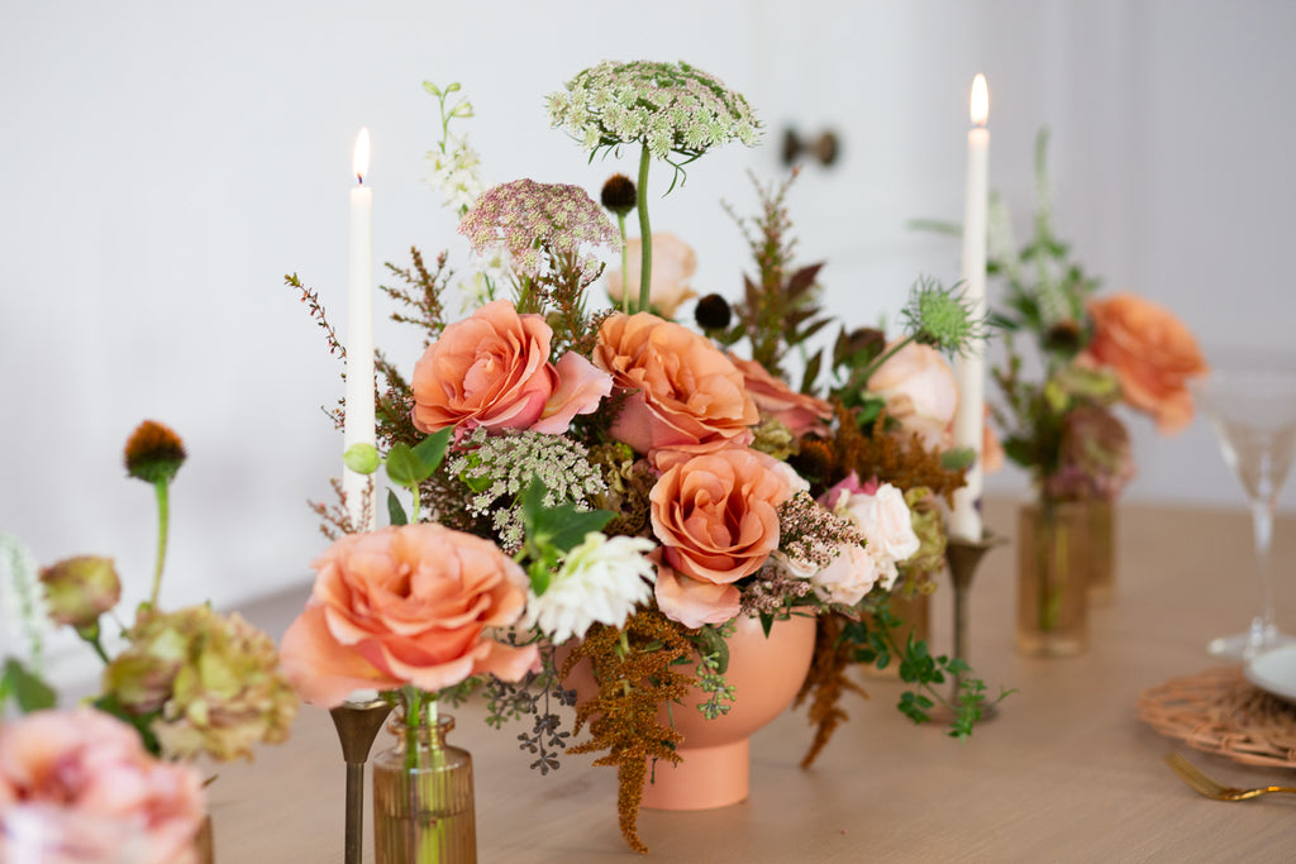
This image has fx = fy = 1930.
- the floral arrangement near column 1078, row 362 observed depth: 62 in.
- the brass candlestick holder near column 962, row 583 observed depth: 51 in.
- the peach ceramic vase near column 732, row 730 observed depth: 44 in.
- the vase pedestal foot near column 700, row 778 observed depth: 44 in.
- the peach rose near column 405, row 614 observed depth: 35 in.
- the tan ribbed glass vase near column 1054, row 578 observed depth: 57 in.
